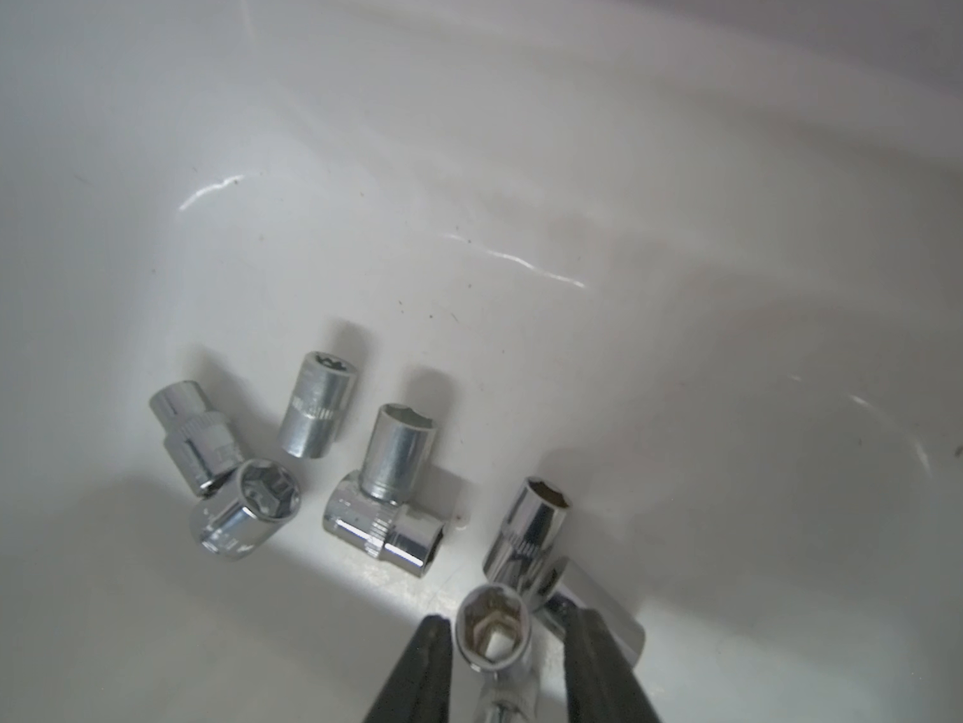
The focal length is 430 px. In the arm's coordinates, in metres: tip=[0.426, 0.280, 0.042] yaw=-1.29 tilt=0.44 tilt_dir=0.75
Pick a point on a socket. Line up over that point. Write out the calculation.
Socket: at (495, 637)
Going straight down, the gripper lands at: (492, 625)
Offset right in the picture ≈ 0.001 m
Offset up in the picture ≈ -0.001 m
Picture right, in the arm's axes = (cos(yaw), sin(yaw)) = (cos(-1.29), sin(-1.29)) = (0.277, -0.961)
Picture up, in the arm's axes = (-sin(yaw), cos(yaw)) = (0.961, 0.277)
Move = offset right * picture right + offset up * picture up = 0.001 * (0.277, -0.961) + (-0.001) * (0.961, 0.277) = (-0.001, -0.001) m
Goal = tip + move = (0.426, 0.280) + (-0.001, -0.001) = (0.425, 0.279) m
Length of the move = sqrt((-0.001)^2 + (-0.001)^2) = 0.001 m
Lined up before moving (within 0.02 m)? 0.001 < 0.02, so yes
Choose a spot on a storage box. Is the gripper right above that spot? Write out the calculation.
Storage box: at (501, 148)
Going straight down, the gripper lands at: (492, 625)
Offset right in the picture ≈ -0.002 m
Offset up in the picture ≈ 0.102 m
Picture right, in the arm's axes = (cos(yaw), sin(yaw)) = (cos(-1.29), sin(-1.29)) = (0.277, -0.961)
Picture up, in the arm's axes = (-sin(yaw), cos(yaw)) = (0.961, 0.277)
Move = offset right * picture right + offset up * picture up = -0.002 * (0.277, -0.961) + 0.102 * (0.961, 0.277) = (0.097, 0.030) m
Goal = tip + move = (0.426, 0.280) + (0.097, 0.030) = (0.523, 0.310) m
Length of the move = sqrt(0.097^2 + 0.030^2) = 0.102 m
Lined up (within 0.02 m)? 0.102 >= 0.02, so no
